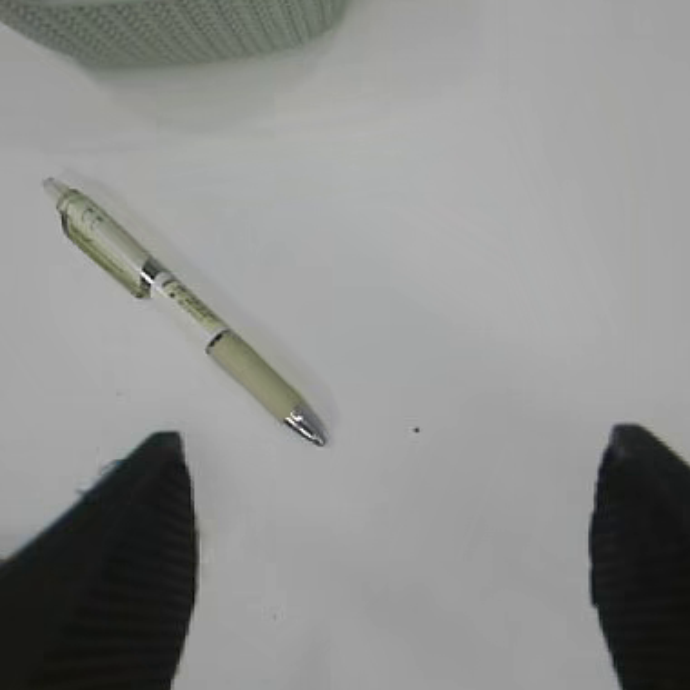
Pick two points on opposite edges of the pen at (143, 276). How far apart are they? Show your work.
Physical span ≈ 15.0 cm
Edge pixels: (44, 185), (326, 444)
Apparent span = sqrt((326 - 44)^2 + (444 - 185)^2) = 383 px
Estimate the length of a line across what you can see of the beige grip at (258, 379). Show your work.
Physical span ≈ 3.8 cm
Edge pixels: (217, 338), (290, 411)
Apparent span = sqrt((290 - 217)^2 + (411 - 338)^2) = 103 px
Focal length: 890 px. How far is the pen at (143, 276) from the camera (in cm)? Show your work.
Depth = focal length * physical span / apparent span = 890 * 15.0 / 383 = 34.9 cm
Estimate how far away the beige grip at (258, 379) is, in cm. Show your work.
Depth = focal length * physical span / apparent span = 890 * 3.8 / 103 = 32.8 cm
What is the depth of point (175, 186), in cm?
34.8
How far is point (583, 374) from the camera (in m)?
0.321
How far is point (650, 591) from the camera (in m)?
0.098
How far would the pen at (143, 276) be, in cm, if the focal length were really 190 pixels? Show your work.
Depth = focal length * physical span / apparent span = 190 * 15.0 / 383 = 7.4 cm
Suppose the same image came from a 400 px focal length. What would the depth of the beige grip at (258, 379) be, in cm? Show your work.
Depth = focal length * physical span / apparent span = 400 * 3.8 / 103 = 14.8 cm
